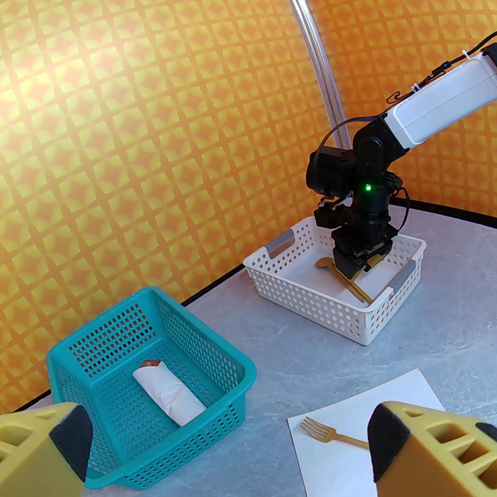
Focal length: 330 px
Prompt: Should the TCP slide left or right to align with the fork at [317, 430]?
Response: right

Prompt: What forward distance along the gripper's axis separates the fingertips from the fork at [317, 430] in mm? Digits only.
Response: 153

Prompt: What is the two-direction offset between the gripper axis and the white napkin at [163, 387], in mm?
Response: left 72 / down 313

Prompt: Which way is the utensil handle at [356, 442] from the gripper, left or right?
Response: right

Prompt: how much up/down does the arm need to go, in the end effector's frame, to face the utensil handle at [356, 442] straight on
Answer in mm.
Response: down 262

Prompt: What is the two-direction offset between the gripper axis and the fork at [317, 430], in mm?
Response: right 135 / down 277

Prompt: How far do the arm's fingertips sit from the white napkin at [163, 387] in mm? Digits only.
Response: 422

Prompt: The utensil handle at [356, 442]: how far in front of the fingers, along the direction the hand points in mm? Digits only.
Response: 115

